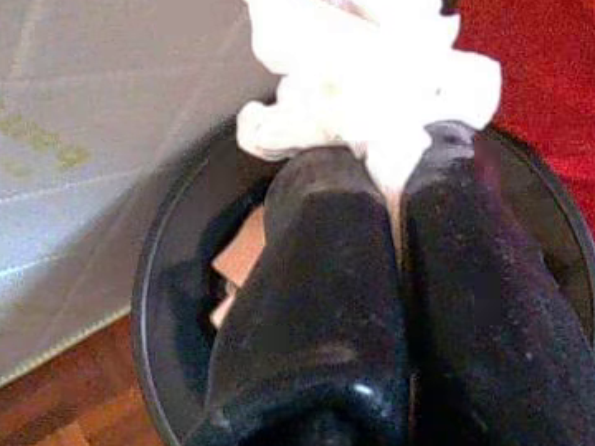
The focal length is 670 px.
what depth is the crumpled white tissue at [344, 38] at
A: 180 mm B: 92 mm C: 352 mm
B
How far from the crumpled white tissue at [344, 38] is the spot at pixel [557, 258]?
A: 341 mm B: 183 mm
A
Depth of the spot at pixel [580, 235] from the viewer?
A: 375 mm B: 209 mm C: 116 mm
A
How far off is the spot at pixel [2, 50] from the spot at pixel [71, 48]?
A: 13 mm B: 58 mm C: 28 mm D: 6 mm
C
Compute the depth of the spot at pixel [2, 50] in camera coordinates.
A: 66 mm B: 167 mm C: 105 mm D: 265 mm
D
Which is nearest the camera out of the spot at pixel [189, 207] and the spot at pixel [14, 81]?
A: the spot at pixel [189, 207] B: the spot at pixel [14, 81]
B
I'd like the distance from the camera to the spot at pixel [71, 48].
A: 181 mm B: 283 mm
B
Estimate the true distance between the spot at pixel [580, 235] and the spot at pixel [14, 81].
A: 446 mm B: 304 mm
B
